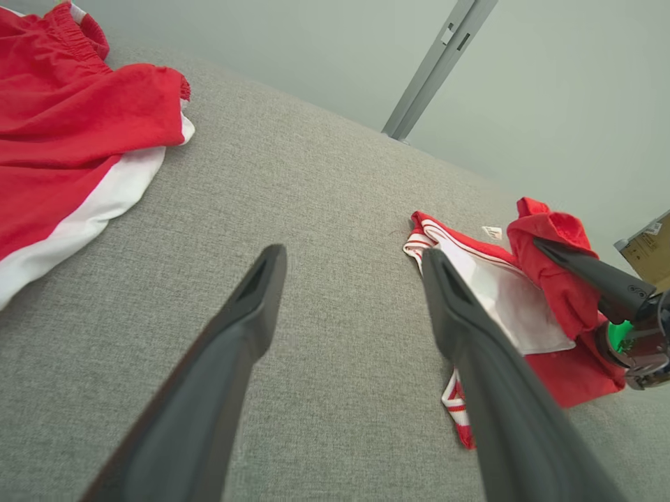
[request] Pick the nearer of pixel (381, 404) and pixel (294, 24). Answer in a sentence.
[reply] Pixel (381, 404) is closer to the camera.
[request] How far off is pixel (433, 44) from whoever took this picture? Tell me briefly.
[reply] Somewhere near 64.4 centimetres.
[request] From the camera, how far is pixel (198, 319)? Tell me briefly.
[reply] 19.2 centimetres from the camera.
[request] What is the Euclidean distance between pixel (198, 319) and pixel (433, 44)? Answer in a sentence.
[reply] My estimate is 68.7 centimetres.
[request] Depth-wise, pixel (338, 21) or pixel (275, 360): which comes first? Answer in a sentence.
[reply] Pretty sure it's pixel (275, 360).
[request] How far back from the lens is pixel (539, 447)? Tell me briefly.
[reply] 5.6 centimetres from the camera.
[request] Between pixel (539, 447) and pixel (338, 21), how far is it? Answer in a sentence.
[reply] It comes to 69.5 centimetres.
